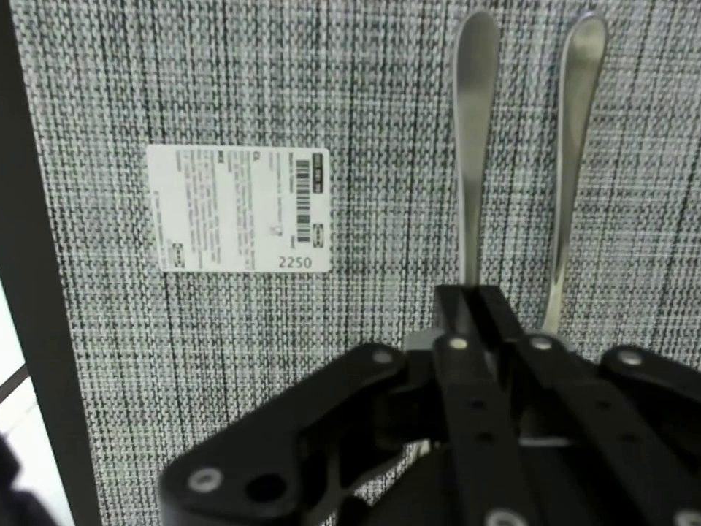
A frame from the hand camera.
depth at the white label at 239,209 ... 18.7 cm
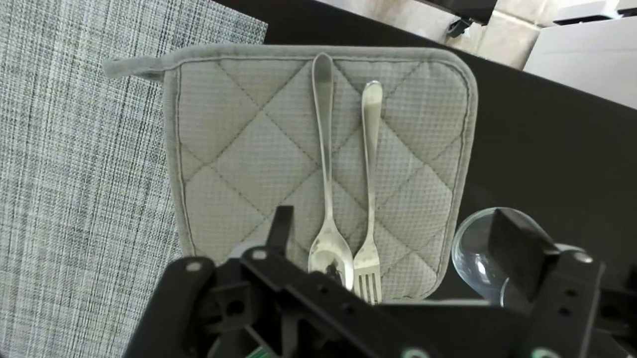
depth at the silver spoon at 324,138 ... 24.0 cm
